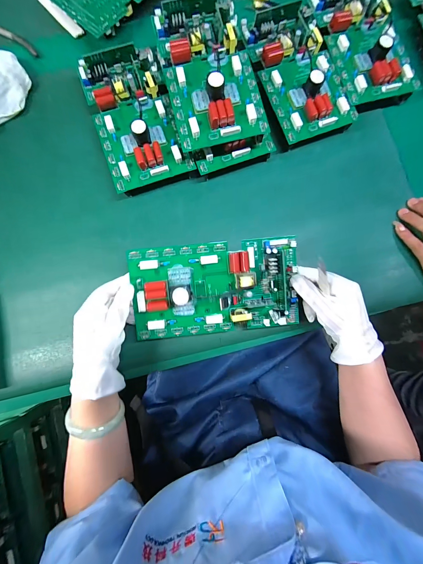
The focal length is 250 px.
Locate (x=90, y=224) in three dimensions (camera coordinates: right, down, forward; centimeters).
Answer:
(-19.7, -9.3, 40.4)

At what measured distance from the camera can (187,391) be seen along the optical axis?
46.4 cm

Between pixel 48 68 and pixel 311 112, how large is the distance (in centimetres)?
44.4

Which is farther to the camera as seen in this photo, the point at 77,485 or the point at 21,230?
the point at 21,230

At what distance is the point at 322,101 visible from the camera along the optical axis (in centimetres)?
37.7

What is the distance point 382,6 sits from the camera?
403 mm

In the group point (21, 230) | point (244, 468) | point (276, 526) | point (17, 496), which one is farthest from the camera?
point (17, 496)

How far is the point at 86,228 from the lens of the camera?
1.322 ft

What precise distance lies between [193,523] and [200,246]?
0.987 ft

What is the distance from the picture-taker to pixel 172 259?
33.7 centimetres

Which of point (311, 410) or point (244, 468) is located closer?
point (244, 468)

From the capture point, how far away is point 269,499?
0.808ft

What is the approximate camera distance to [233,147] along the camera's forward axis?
37.6 centimetres

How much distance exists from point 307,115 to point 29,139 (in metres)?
0.454

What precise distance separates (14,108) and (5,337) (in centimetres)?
36.6

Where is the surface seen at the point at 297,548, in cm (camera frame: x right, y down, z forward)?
(6.9, 21.4, 19.9)

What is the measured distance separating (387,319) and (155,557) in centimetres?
119.0

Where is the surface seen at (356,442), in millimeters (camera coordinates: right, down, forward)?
(208, 230, 354)

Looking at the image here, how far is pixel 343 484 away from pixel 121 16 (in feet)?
2.376

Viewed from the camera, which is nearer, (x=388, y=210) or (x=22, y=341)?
(x=22, y=341)

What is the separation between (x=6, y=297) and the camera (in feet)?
1.237

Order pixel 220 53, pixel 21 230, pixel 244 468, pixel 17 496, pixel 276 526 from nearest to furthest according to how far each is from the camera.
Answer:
pixel 276 526, pixel 244 468, pixel 220 53, pixel 21 230, pixel 17 496

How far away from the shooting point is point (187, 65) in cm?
36.0
